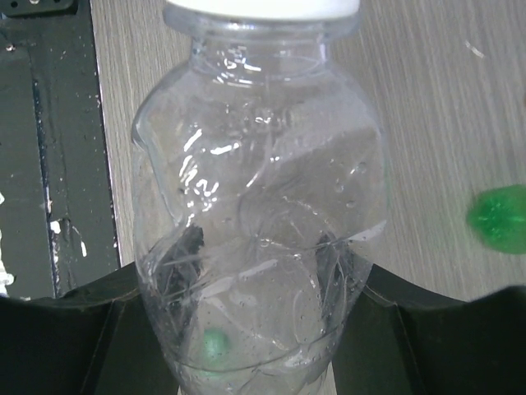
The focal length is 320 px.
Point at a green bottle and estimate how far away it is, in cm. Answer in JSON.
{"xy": [497, 211], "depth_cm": 27.0}
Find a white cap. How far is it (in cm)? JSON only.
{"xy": [285, 12], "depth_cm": 31.7}
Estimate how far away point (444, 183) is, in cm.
30.9
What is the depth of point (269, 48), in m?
0.330
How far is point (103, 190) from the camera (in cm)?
30.2
